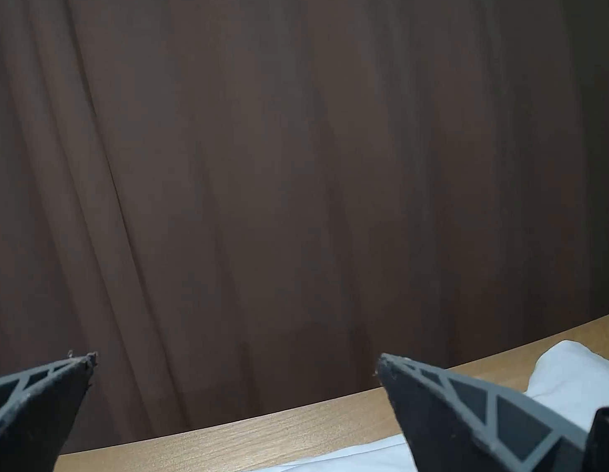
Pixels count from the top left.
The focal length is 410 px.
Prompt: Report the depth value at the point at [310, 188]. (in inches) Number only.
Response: 33

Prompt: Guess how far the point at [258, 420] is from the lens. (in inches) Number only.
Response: 14

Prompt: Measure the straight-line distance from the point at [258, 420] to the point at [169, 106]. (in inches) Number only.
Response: 24

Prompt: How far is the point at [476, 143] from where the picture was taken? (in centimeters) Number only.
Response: 87

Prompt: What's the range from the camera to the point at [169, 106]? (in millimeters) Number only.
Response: 750

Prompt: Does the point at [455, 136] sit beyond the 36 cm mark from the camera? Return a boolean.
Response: True

